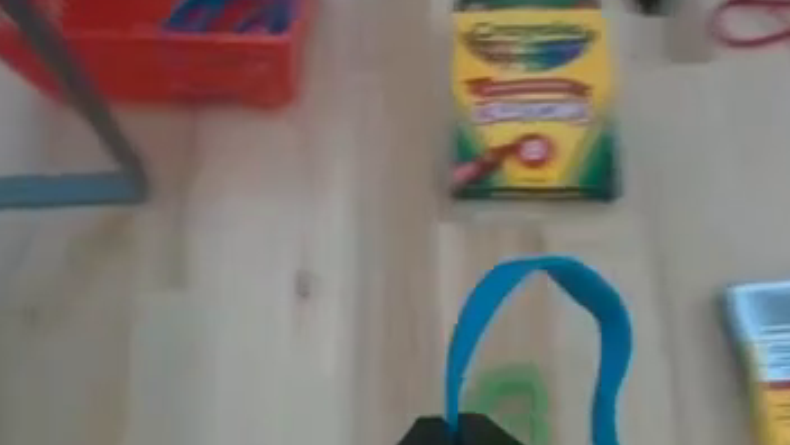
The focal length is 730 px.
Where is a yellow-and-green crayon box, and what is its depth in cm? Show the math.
Location: (533, 79)
Edges: (454, 96), (613, 96)
Apparent span = 613 - 454 = 159 px
Physical span ~ 7.0 cm
Distance from the camera = focal length * physical span / apparent span = 730 * 7.0 / 159 = 32.1 cm
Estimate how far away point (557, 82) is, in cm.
32.5
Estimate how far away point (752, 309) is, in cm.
28.0
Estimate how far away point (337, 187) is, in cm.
32.5
